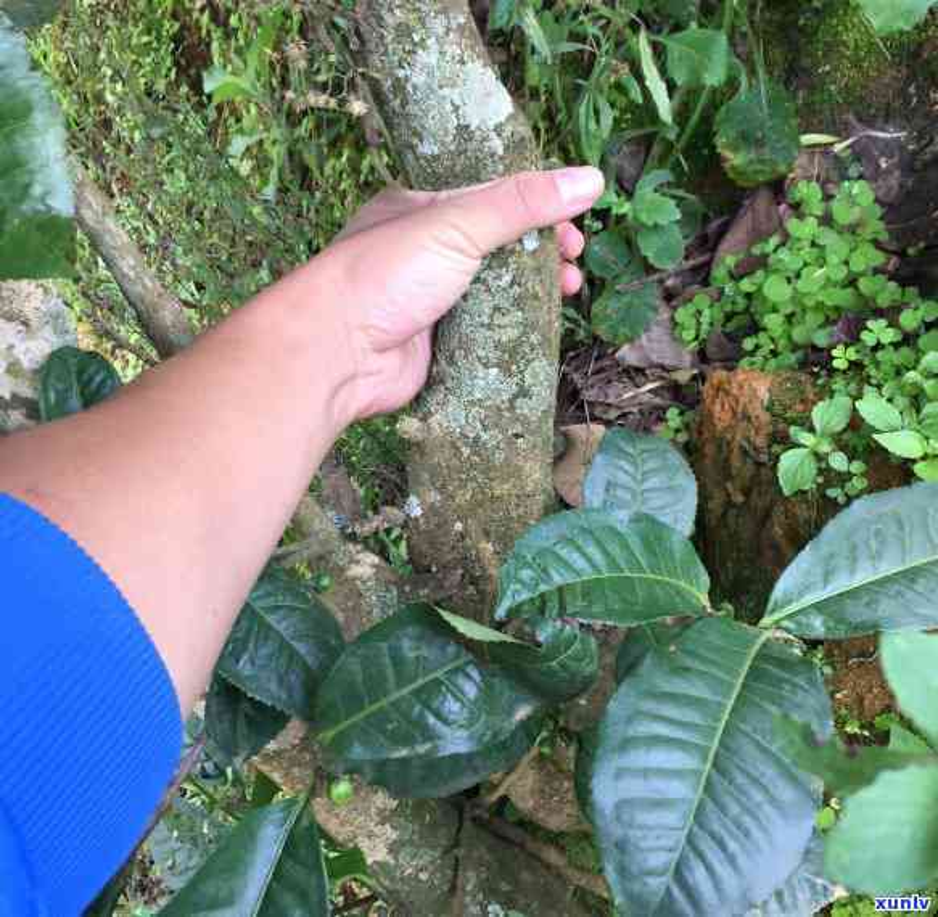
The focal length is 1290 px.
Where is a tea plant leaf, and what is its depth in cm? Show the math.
Location: (414, 697)
Opposite edges: (317, 702), (528, 692)
Size in pixels = sqrt((528 - 317)^2 + (702 - 692)^2) = 211 px
Physical size ≈ 10.0 cm
Distance from the camera = focal length * physical size / size in pixels = 1290 * 10.0 / 211 = 61.1 cm
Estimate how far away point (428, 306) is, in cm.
69.7
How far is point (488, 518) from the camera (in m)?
0.753
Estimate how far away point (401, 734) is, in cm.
60.5
